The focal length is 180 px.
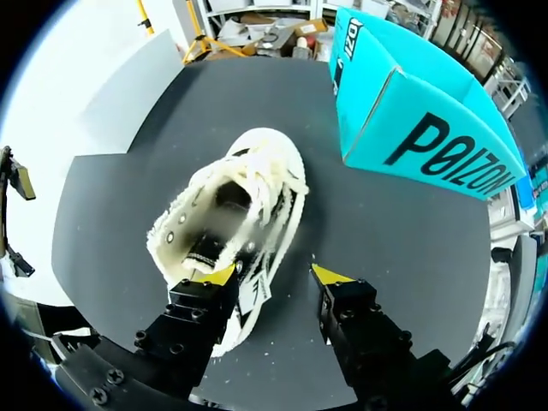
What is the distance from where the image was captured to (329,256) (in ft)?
0.636

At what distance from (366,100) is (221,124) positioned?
213 mm

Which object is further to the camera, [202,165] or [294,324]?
[202,165]

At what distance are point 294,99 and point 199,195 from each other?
0.234 m

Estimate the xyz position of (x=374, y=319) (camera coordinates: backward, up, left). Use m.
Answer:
(-0.057, -0.050, -0.043)

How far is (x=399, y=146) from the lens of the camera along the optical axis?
16.0cm

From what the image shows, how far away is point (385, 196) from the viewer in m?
0.211

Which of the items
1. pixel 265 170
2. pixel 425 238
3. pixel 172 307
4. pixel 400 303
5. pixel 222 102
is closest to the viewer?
pixel 172 307

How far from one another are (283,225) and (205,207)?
0.072 metres

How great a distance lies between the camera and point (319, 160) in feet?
0.756

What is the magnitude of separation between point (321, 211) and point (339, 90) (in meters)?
0.195

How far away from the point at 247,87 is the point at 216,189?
0.248m

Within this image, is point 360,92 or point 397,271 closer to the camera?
point 360,92

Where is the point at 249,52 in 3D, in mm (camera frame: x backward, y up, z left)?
(-1403, 1584, 266)

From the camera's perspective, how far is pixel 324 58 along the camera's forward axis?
3.684 ft

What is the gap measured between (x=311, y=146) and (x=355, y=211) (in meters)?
0.105

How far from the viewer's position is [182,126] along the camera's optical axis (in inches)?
10.44

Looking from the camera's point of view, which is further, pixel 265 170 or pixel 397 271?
pixel 397 271

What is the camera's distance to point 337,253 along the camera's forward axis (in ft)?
0.637

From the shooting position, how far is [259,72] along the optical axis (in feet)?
0.987

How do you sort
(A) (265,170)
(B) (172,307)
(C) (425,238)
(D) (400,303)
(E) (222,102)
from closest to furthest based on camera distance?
(B) (172,307) → (A) (265,170) → (D) (400,303) → (C) (425,238) → (E) (222,102)

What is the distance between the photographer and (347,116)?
203mm

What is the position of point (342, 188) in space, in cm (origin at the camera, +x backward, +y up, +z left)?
(-21.7, 1.8, -8.5)
